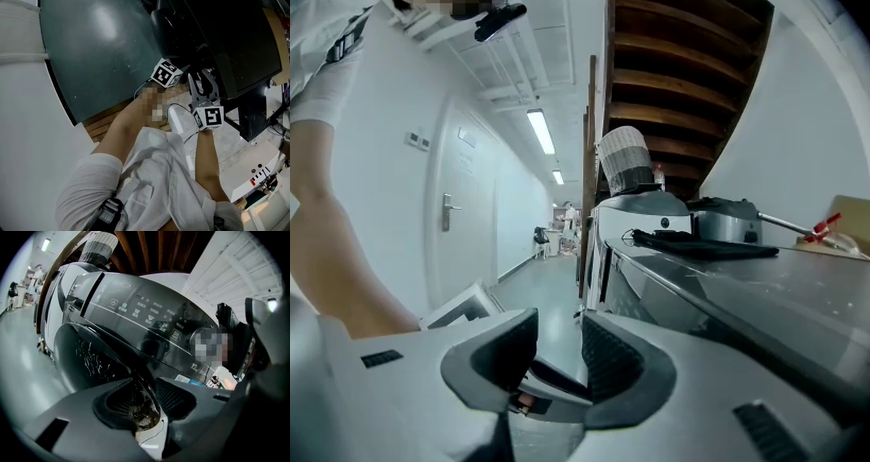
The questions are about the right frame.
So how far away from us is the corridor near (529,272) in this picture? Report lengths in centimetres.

286 cm.

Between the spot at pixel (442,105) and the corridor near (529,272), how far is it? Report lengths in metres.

2.75 m.

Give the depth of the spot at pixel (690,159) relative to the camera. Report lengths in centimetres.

147 cm.

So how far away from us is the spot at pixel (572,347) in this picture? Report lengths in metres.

1.07 m.

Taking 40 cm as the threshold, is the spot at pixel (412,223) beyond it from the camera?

Yes.

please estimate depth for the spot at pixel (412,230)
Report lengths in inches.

32 in.

